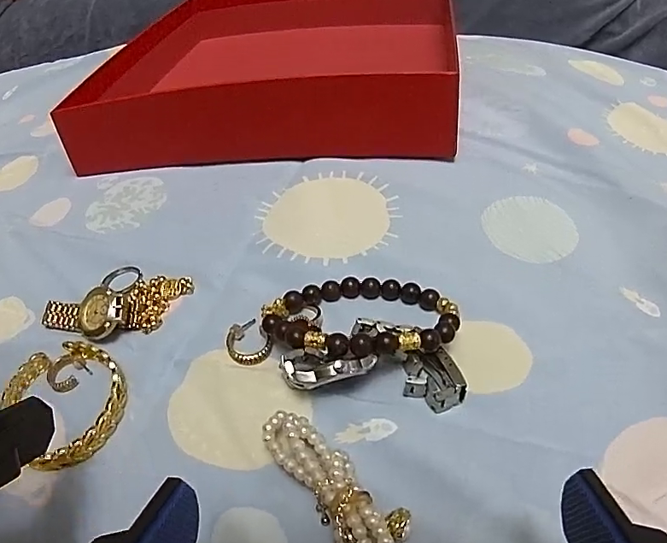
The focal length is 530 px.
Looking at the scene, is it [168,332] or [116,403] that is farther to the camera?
[168,332]

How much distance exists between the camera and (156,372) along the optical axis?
0.193 m

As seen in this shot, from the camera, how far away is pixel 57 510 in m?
0.152

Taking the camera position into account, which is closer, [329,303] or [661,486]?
[661,486]

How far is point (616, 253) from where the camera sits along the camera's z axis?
0.706ft

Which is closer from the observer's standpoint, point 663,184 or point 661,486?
point 661,486

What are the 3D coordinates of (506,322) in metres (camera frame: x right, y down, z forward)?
(0.066, 0.019, 0.194)

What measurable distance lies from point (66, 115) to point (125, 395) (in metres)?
0.191

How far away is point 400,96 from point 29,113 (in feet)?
1.194

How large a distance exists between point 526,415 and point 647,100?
29.4 centimetres

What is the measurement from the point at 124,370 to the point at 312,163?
14.9 centimetres

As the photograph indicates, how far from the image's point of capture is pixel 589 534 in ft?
0.292

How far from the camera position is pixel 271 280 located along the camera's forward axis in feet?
0.729

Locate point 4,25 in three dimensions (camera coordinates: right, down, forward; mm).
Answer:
(-795, -613, 986)

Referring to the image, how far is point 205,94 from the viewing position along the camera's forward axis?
0.264 meters

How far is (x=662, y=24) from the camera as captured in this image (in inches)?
25.93

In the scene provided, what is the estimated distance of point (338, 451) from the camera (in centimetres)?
15.5
